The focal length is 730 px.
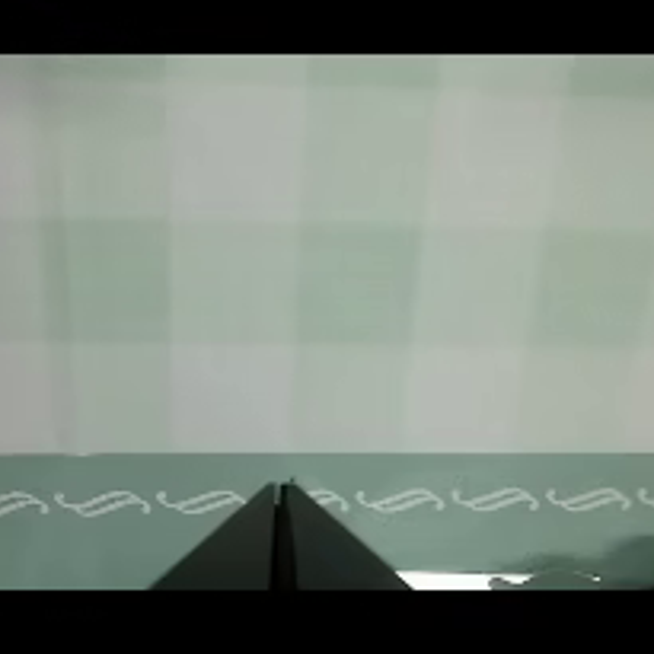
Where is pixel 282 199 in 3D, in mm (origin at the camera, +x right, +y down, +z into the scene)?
(-15, -42, 242)

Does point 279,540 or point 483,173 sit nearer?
point 279,540

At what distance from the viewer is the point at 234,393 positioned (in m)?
0.258

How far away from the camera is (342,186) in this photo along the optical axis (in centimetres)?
24.4

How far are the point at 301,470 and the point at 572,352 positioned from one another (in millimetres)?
108

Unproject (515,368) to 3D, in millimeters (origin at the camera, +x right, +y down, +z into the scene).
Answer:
(69, 15, 274)

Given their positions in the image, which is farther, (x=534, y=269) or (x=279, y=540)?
(x=534, y=269)

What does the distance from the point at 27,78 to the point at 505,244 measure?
16.4cm

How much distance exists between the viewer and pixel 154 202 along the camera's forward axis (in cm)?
23.5

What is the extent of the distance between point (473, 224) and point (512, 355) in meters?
0.051

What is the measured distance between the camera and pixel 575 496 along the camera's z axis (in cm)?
29.6

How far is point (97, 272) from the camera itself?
238 millimetres

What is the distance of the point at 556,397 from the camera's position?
0.917ft

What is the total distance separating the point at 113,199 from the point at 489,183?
124 mm

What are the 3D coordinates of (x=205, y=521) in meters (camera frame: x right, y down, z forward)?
(-0.046, 0.074, 0.272)

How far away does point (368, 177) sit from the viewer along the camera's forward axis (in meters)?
0.245

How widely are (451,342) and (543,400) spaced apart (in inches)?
1.73

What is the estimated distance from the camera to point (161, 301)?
24.5cm

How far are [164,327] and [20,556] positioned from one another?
4.20 inches

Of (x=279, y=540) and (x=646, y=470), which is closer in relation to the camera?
(x=279, y=540)

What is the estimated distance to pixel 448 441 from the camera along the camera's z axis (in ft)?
0.915
